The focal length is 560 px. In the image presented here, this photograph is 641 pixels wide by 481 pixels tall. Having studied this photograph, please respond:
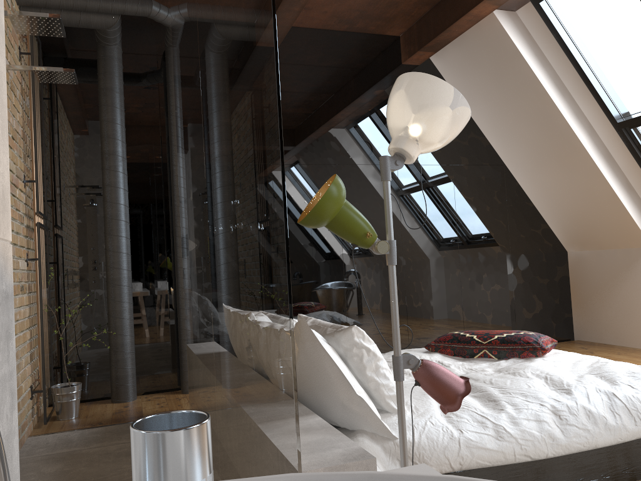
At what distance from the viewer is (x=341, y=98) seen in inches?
219

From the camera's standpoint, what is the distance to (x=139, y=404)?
440cm

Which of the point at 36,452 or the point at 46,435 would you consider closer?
the point at 36,452

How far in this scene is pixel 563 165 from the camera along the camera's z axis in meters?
5.50

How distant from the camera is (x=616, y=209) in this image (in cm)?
537

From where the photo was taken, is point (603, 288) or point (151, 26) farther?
point (603, 288)

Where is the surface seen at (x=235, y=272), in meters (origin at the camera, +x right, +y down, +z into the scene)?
(-0.32, 0.12, 2.11)

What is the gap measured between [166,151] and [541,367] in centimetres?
359

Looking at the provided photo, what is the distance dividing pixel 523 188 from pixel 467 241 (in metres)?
0.95

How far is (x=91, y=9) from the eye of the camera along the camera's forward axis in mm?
4046

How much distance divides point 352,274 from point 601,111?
272cm

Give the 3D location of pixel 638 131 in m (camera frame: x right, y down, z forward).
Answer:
(2.83, -0.97, 4.93)

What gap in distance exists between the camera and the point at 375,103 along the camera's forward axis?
224 inches

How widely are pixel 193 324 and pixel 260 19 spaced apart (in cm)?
237

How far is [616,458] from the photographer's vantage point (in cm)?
237

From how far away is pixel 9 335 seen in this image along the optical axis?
1149 mm

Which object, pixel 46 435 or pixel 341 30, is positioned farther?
pixel 341 30

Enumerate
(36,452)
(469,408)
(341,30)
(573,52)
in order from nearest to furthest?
(469,408)
(36,452)
(573,52)
(341,30)

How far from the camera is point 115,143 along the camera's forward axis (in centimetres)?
458

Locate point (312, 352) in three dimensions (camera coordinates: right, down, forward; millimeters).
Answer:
(-28, 406, 2016)

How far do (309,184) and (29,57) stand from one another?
2554 mm

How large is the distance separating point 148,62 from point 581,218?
4.57m

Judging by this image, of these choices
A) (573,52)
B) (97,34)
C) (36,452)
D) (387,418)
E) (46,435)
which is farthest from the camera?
(573,52)
